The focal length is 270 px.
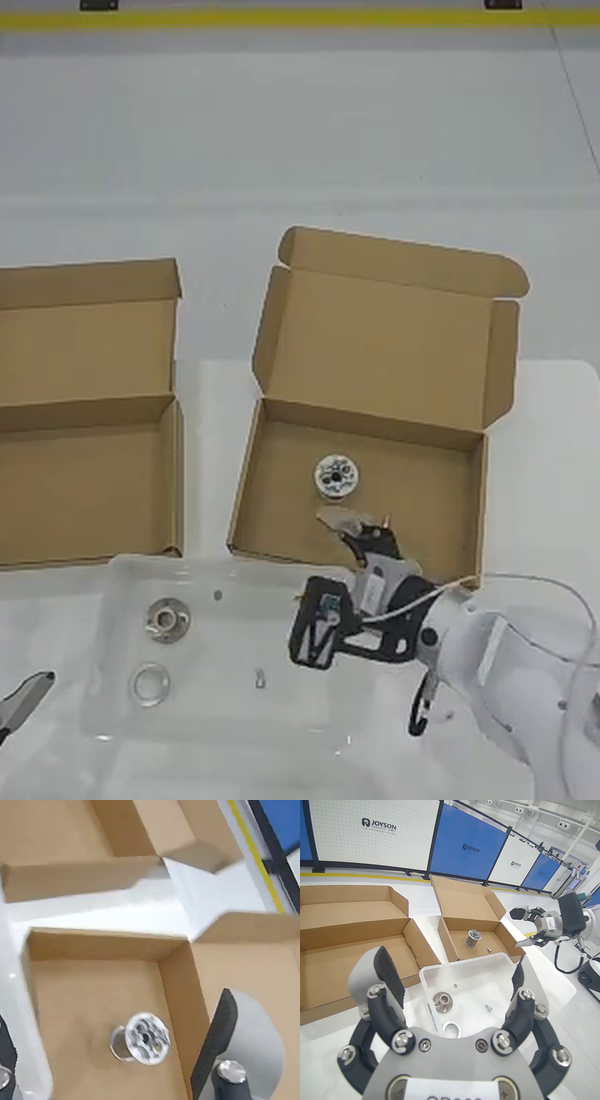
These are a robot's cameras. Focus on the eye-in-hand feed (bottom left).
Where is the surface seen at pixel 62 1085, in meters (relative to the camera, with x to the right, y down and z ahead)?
(-0.095, 0.148, 0.269)

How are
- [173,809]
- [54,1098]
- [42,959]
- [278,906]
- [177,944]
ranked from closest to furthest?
1. [54,1098]
2. [42,959]
3. [177,944]
4. [173,809]
5. [278,906]

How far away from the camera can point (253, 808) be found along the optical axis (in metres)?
2.306

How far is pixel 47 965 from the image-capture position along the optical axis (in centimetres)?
30.9

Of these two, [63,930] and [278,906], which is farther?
[278,906]

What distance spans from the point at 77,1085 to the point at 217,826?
1.687ft

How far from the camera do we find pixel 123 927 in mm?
397

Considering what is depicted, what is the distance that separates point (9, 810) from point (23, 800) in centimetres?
3.2

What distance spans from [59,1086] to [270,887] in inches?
79.92

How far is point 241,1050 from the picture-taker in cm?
8.6

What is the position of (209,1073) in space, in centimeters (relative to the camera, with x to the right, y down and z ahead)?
(1.9, 4.0, 8.4)

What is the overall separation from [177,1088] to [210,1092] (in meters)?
0.302

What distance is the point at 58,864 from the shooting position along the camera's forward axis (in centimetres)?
30.3

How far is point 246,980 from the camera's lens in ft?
1.243

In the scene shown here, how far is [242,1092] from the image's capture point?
0.073 meters

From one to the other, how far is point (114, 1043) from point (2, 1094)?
24.3cm

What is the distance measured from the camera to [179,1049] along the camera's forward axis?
14.16 inches

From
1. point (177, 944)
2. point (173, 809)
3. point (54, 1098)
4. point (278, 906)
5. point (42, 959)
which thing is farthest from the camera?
point (278, 906)

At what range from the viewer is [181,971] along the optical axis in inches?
14.47

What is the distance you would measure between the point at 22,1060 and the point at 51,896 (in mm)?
224

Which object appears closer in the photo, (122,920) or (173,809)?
(122,920)

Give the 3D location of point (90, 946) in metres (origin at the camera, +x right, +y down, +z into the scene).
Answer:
(-0.072, -0.002, 0.321)
